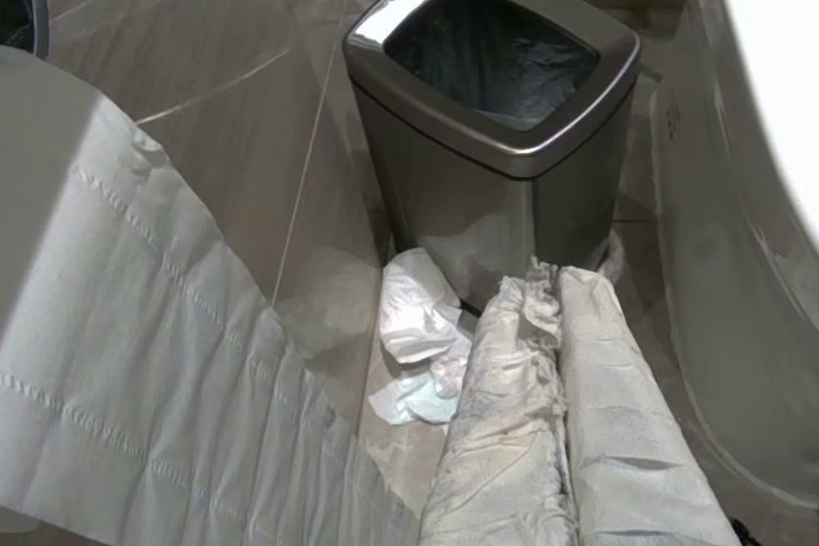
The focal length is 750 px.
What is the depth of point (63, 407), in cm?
17.1
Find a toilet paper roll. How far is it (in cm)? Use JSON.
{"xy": [22, 359], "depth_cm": 16.0}
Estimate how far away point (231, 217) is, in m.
0.474
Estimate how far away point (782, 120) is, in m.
0.416
